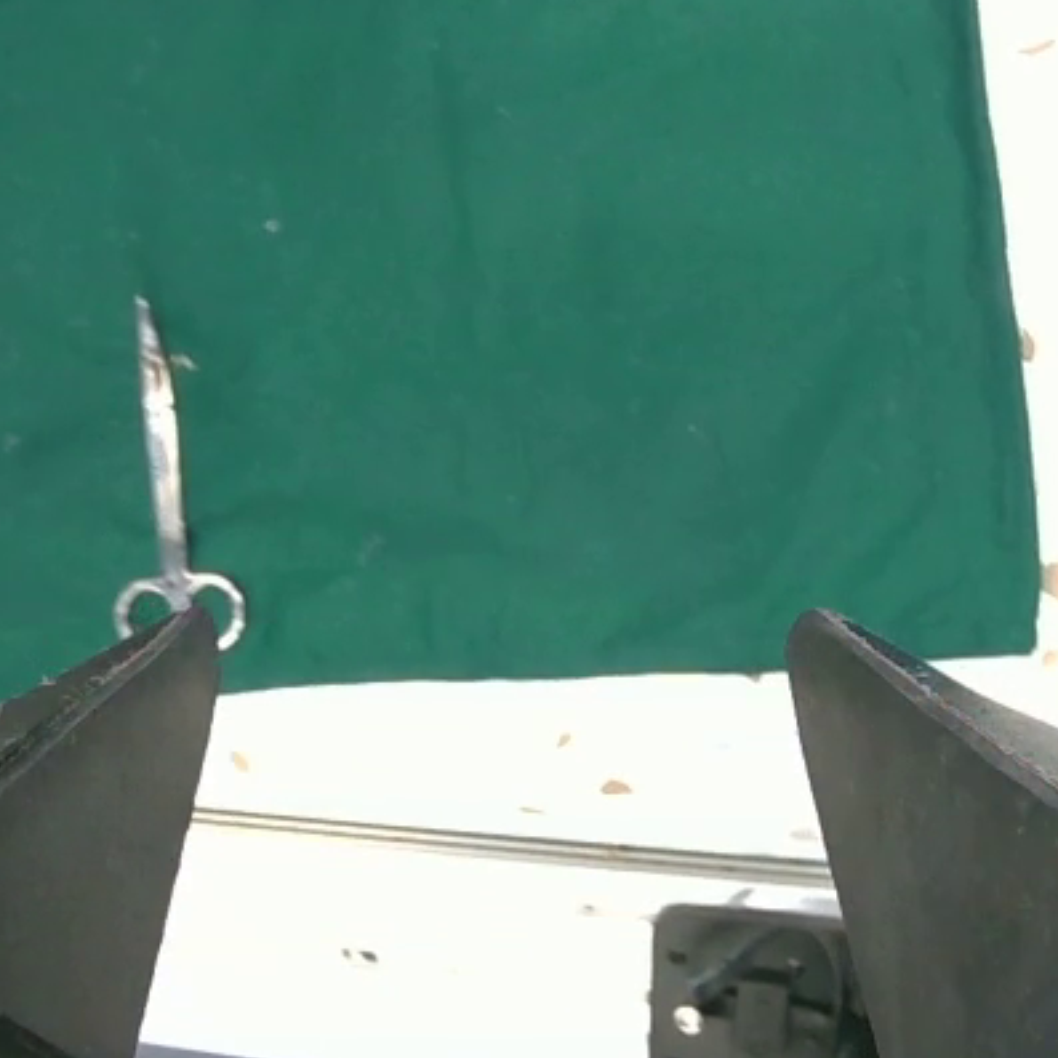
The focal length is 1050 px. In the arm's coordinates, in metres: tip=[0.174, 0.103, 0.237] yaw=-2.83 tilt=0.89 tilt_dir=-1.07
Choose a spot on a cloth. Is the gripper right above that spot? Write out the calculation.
Cloth: at (547, 195)
Where the gripper would land: (649, 562)
Gap right in the picture ≈ -0.036 m
Gap up in the picture ≈ 0.129 m
Picture right, in the arm's axes = (cos(yaw), sin(yaw)) = (cos(-2.83), sin(-2.83)) = (-0.952, -0.307)
Picture up, in the arm's axes = (-sin(yaw), cos(yaw)) = (0.307, -0.952)
Move = gap right * picture right + gap up * picture up = -0.036 * (-0.952, -0.307) + 0.129 * (0.307, -0.952) = (0.074, -0.112) m
Target = tip + move = (0.174, 0.103) + (0.074, -0.112) = (0.248, -0.009) m
Distance to move = sqrt(0.074^2 + (-0.112)^2) = 0.134 m
Lined up (within 0.02 m)? 0.134 >= 0.02, so no
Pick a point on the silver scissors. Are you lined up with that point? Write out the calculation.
Silver scissors: at (174, 587)
Where the gripper would land: (649, 562)
Gap right in the picture ≈ -0.183 m
Gap up in the picture ≈ -0.013 m
Picture right, in the arm's axes = (cos(yaw), sin(yaw)) = (cos(-2.83), sin(-2.83)) = (-0.952, -0.307)
Picture up, in the arm's axes = (-sin(yaw), cos(yaw)) = (0.307, -0.952)
Move = gap right * picture right + gap up * picture up = -0.183 * (-0.952, -0.307) + (-0.013) * (0.307, -0.952) = (0.170, 0.069) m
Target = tip + move = (0.174, 0.103) + (0.170, 0.069) = (0.344, 0.172) m
Distance to move = sqrt(0.170^2 + 0.069^2) = 0.183 m
Lined up (within 0.02 m)? 0.183 >= 0.02, so no
